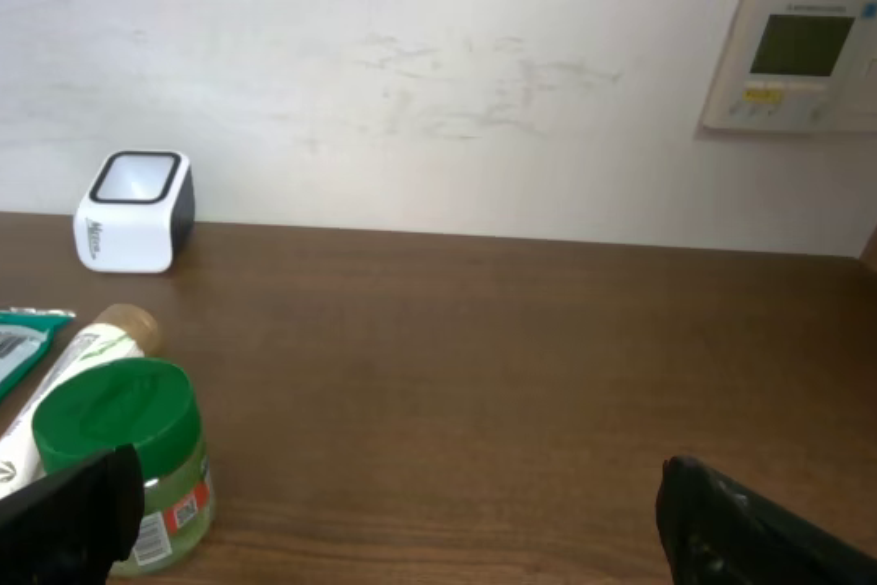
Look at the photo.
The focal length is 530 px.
Q1. Left or right: which way must the jaws travel to line up with the green-lidded jar at column 125, row 403?
A1. left

Q2. L/R offset to the tube at column 122, row 333 from the tips?
A2. left by 6.9in

Q3. How far in front of the tool tip does the green-lidded jar at column 125, row 403 sit along the gripper's axis, ignoring sideways offset?
A3. 4.7in

Q4. Forward distance along the approach axis, fingertips to the tube at column 122, row 333?
A4. 9.1in

